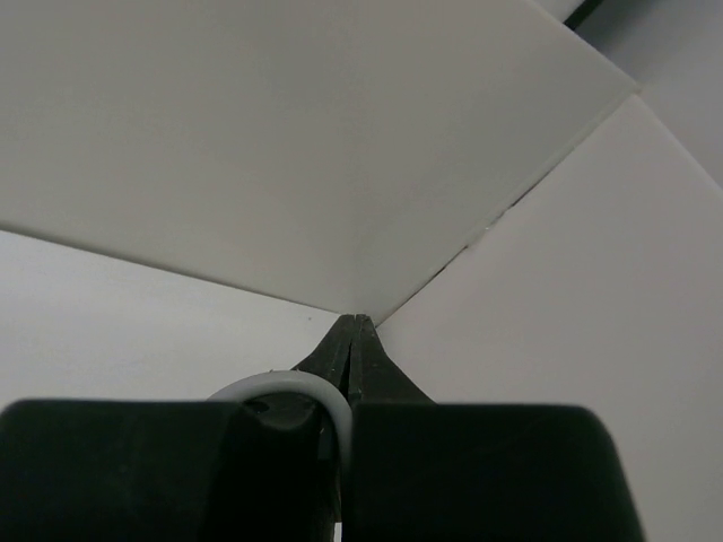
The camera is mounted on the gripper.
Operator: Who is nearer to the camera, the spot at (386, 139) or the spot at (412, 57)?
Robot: spot at (412, 57)
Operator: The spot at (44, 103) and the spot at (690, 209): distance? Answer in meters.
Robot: 0.641
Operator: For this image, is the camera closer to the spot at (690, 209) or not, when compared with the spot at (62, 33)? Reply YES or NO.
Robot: NO
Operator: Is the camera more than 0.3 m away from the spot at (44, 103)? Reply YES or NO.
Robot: YES
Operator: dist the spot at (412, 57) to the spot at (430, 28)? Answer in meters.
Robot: 0.030
